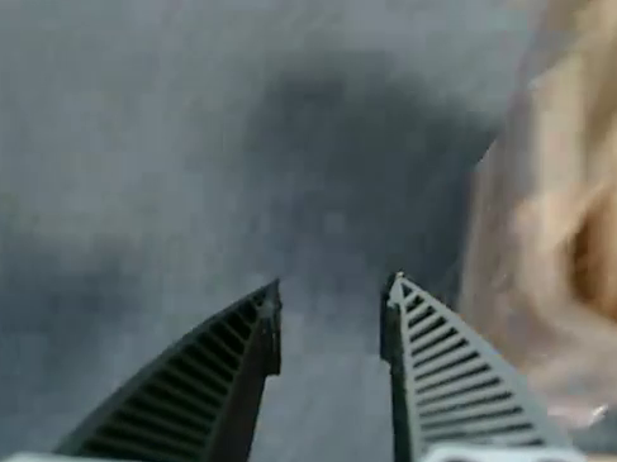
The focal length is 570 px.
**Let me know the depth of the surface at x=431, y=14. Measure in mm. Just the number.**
365

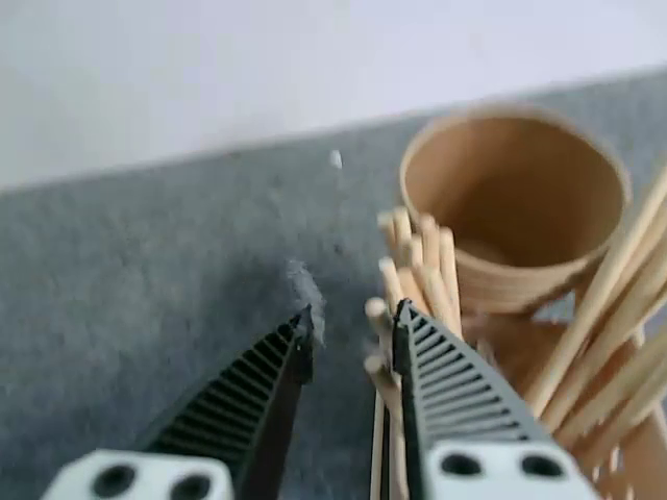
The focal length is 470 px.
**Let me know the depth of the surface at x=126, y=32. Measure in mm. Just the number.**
361

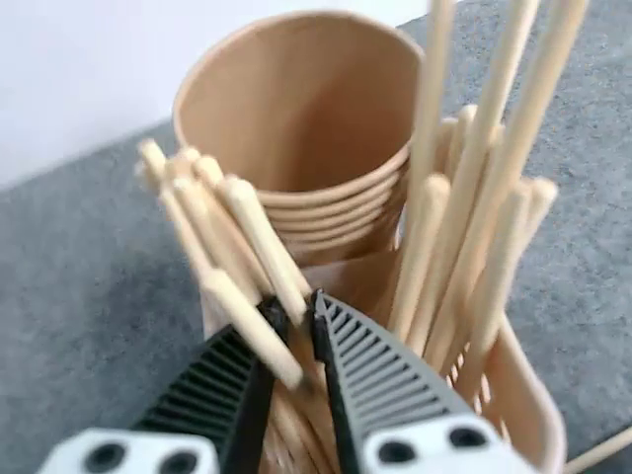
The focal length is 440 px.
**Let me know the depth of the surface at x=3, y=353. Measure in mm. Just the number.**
295

